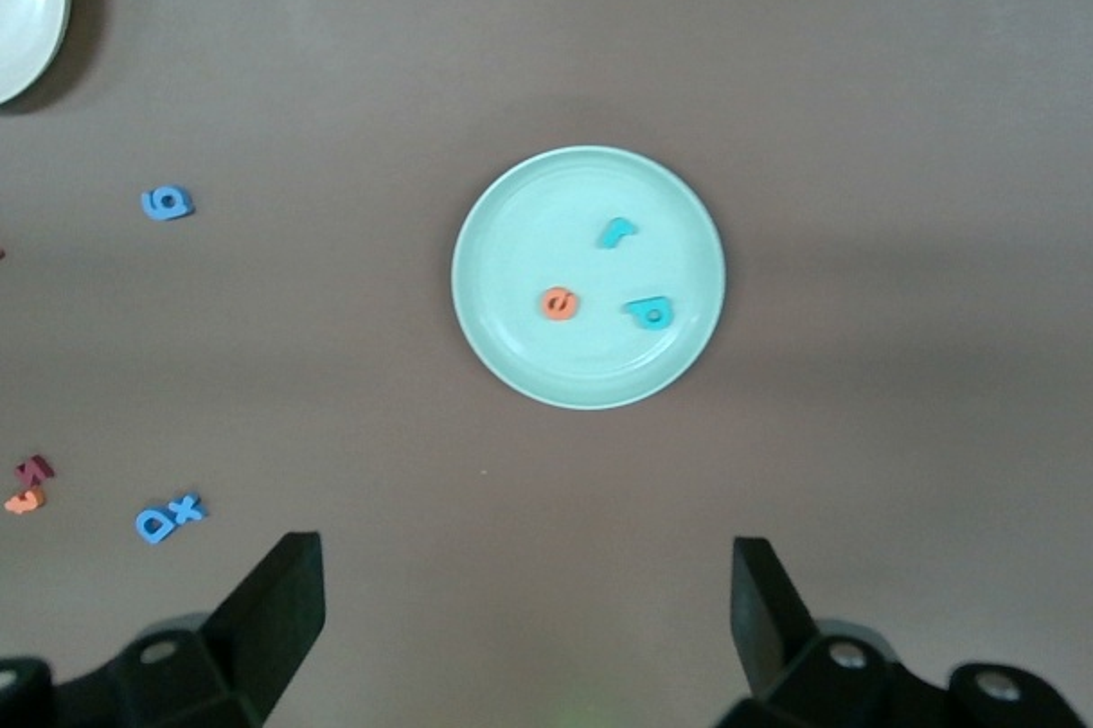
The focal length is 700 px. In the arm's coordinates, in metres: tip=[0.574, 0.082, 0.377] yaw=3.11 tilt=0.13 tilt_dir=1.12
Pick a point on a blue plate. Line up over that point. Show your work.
Blue plate: pixel (588, 252)
Spot straight below the gripper: (587, 261)
Error right in the picture ≈ 0.001 m
Error up in the picture ≈ 0.007 m
Picture right, in the arm's axes = (cos(yaw), sin(yaw)) = (cos(3.11), sin(3.11)) = (-1.000, 0.032)
Picture up, in the arm's axes = (-sin(yaw), cos(yaw)) = (-0.032, -1.000)
Move = error right * picture right + error up * picture up = 0.001 * (-1.000, 0.032) + 0.007 * (-0.032, -1.000) = (-0.001, -0.007) m
Target = tip + move = (0.574, 0.082) + (-0.001, -0.007) = (0.573, 0.075) m
Distance to move = sqrt((-0.001)^2 + (-0.007)^2) = 0.007 m
Lined up before the move (within 0.02 m)? 0.007 < 0.02, so yes
